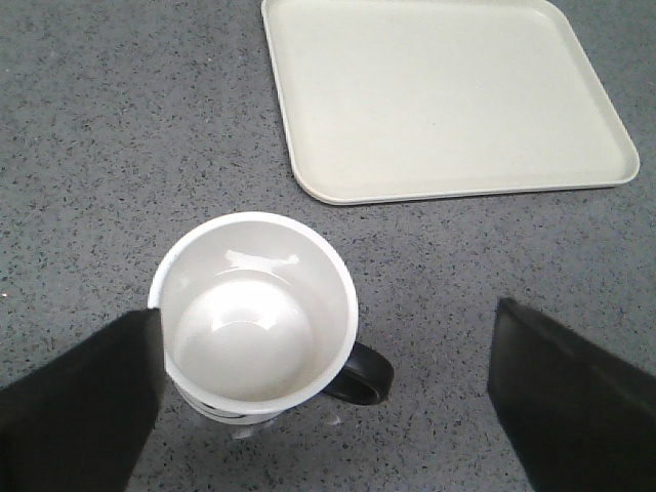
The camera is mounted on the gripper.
farther one between point (x=397, y=332) and point (x=500, y=330): point (x=397, y=332)
point (x=306, y=331) depth (from camera): 29.7 cm
viewer distance to point (x=74, y=138): 34.3 cm
